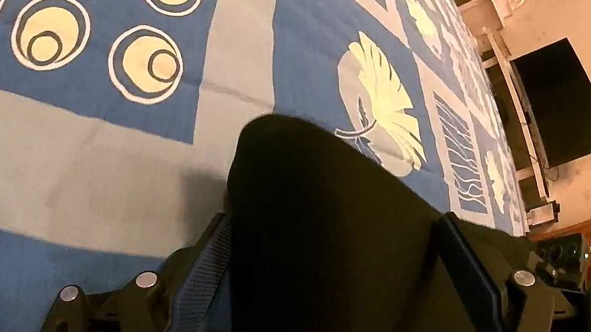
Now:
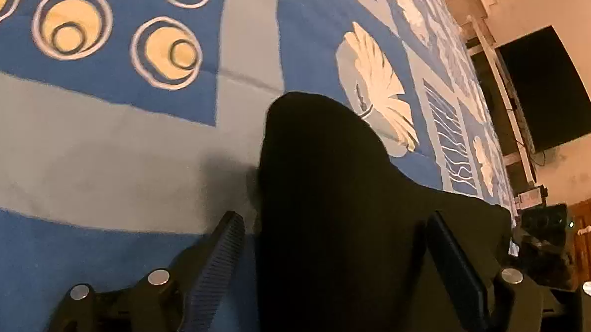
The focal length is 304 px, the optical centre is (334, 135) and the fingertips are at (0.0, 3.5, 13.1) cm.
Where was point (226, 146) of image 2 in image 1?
[202, 164]
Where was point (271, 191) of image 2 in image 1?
[245, 209]
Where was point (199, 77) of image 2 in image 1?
[178, 90]
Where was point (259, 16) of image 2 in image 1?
[253, 24]
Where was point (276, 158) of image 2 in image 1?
[251, 180]
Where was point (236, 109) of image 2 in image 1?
[217, 125]
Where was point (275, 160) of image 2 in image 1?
[250, 181]
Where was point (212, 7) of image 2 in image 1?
[200, 14]
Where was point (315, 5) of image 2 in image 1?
[317, 14]
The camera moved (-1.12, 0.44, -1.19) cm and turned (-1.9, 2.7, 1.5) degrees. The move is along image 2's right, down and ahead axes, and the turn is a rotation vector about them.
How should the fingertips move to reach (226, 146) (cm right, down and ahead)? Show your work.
Match in image 1: (202, 164)
Lens distortion: too large to triangulate
Depth by eye ≈ 11.8 cm
Right of the camera ≈ -4.4 cm
Down from the camera ≈ 0.4 cm
From the fingertips = (right, down, depth) - fingertips = (-4.4, 0.4, 11.8) - (0.0, 3.5, 13.1) = (-4.4, -3.1, -1.3) cm
Between the fingers? no
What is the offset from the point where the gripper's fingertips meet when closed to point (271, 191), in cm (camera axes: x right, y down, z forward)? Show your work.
Match in image 1: (245, 209)
Lens distortion: small
Without the rotation = (245, 209) rotated by (1.9, -2.7, -1.5) degrees = (232, 202)
Disparity in x = 232 - 271 = -39 px
Pixels from centre = 232 - 334 = -102 px
Depth = (focal length × move right - pixels from centre × move ahead) / disparity = (304 × (-1.12) - (-102) × (-1.19)) / (-39) = (-340.48 - 121.38) / (-39) = -461.86 / (-39) = 11.8 cm
Right of the camera = (x - centre x) × depth / focal length = (271 - 334) × 11.8 / 304 = -2.4 cm
Down from the camera = (y - centre y) × depth / focal length = (191 - 135) × 11.8 / 304 = 2.2 cm
From the fingertips = (right, down, depth) - fingertips = (-2.4, 2.2, 11.8) - (0.0, 3.5, 13.1) = (-2.4, -1.3, -1.3) cm
Between the fingers? maybe
